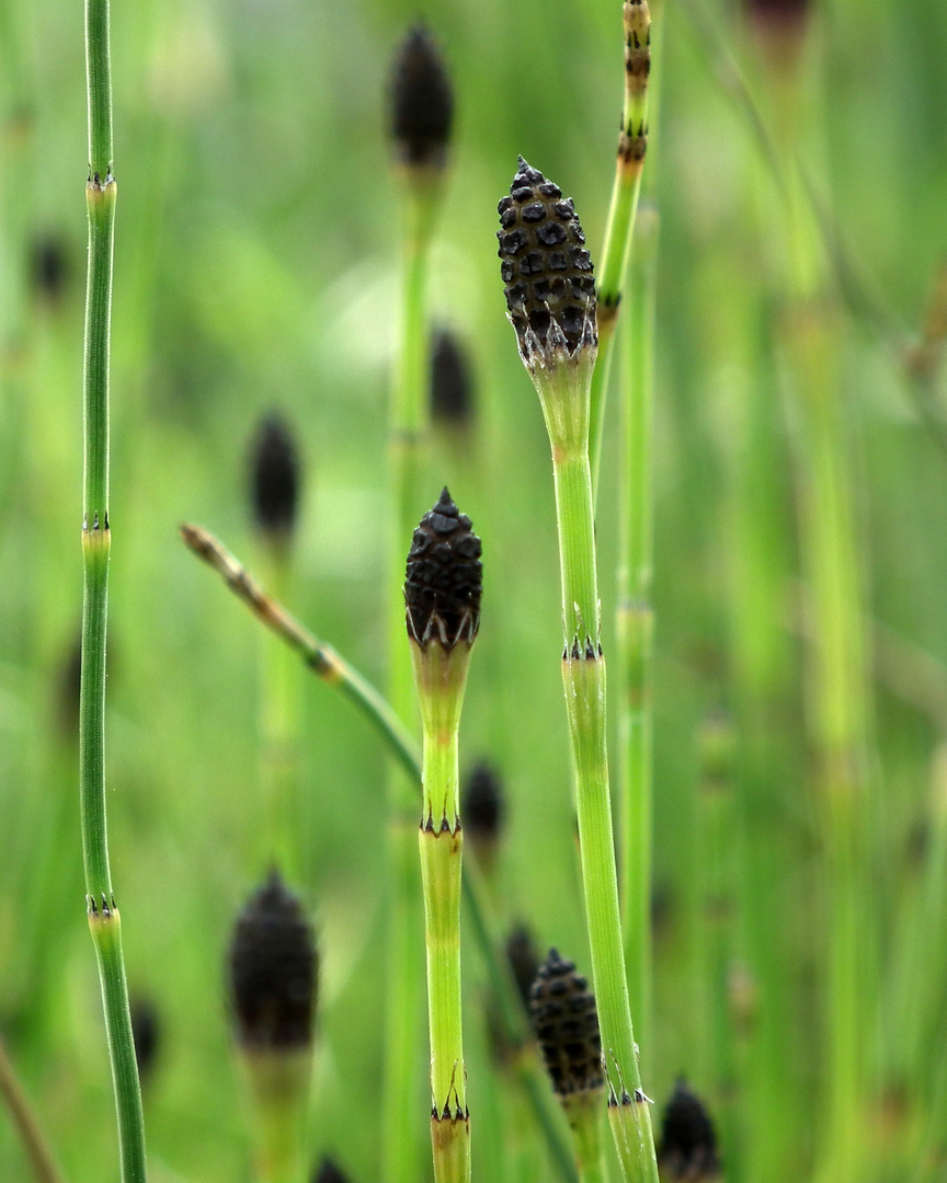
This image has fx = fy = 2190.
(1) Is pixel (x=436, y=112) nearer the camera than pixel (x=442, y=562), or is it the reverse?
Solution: pixel (x=442, y=562)
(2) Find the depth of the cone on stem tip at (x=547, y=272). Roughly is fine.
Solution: about 156 millimeters
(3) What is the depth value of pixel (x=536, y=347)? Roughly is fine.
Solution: about 158 millimeters
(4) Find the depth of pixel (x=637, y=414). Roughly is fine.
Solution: about 193 millimeters
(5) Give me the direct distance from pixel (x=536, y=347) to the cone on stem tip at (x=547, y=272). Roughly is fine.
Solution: about 6 millimeters
